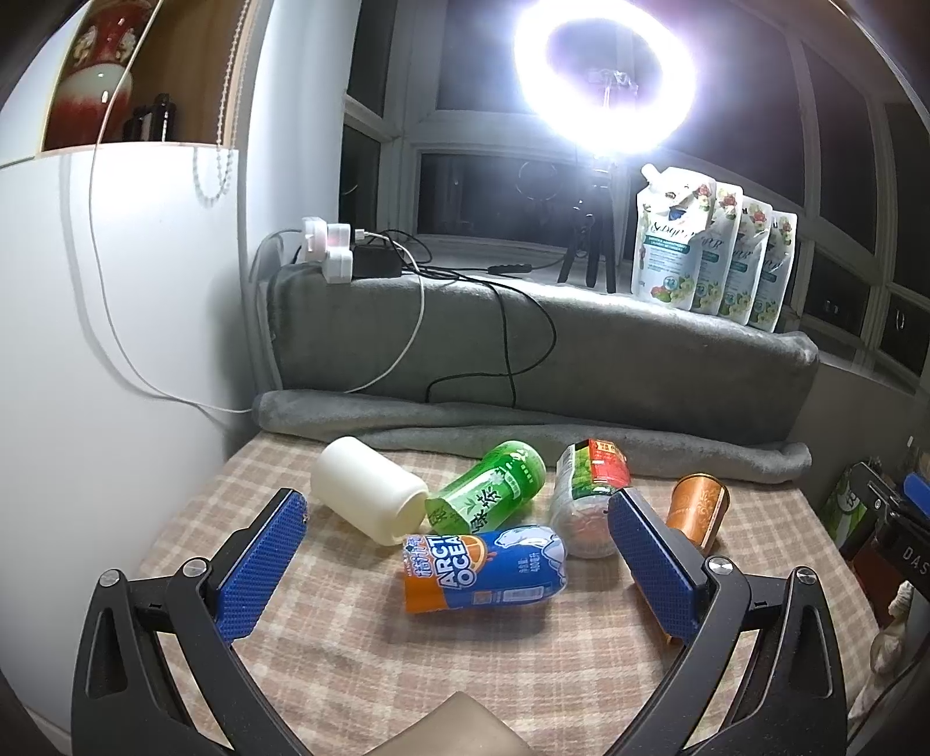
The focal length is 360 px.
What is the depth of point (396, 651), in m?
0.207
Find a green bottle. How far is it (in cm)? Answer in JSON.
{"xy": [479, 499], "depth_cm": 29.4}
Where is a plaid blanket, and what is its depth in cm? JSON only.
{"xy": [350, 670], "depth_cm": 18.5}
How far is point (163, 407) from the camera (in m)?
0.308
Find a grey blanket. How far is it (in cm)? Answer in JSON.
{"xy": [460, 429], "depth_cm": 42.4}
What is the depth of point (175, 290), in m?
0.304
